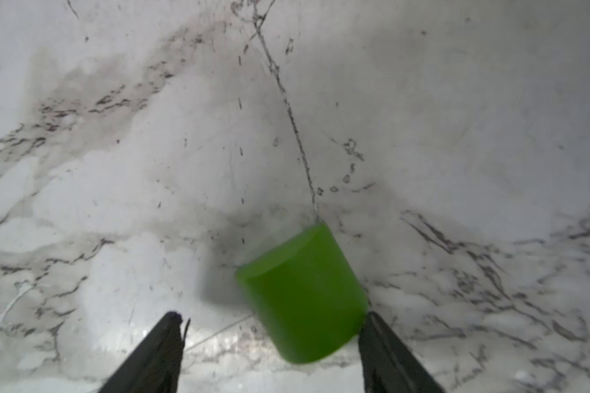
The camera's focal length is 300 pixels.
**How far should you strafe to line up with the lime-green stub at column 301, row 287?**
8 mm to the right

